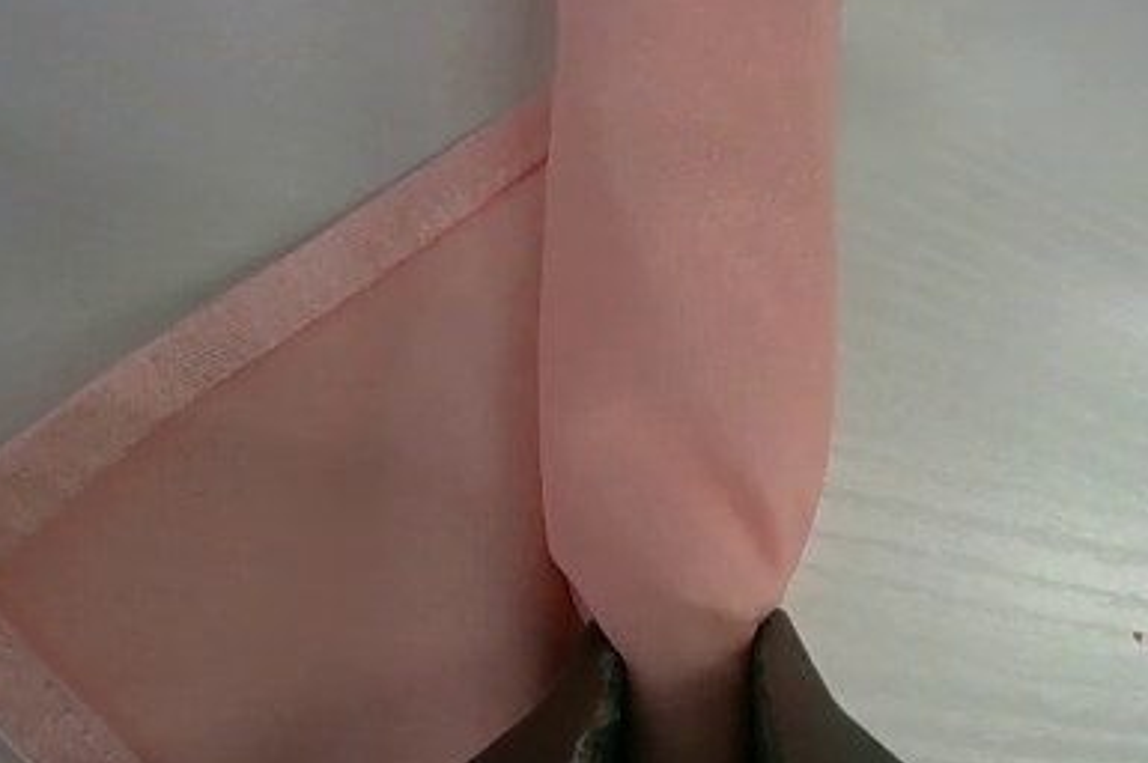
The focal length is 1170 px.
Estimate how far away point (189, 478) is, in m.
0.131
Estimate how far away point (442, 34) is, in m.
0.146
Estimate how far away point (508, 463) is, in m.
0.148
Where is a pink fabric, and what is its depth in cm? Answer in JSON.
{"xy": [284, 564], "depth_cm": 13.5}
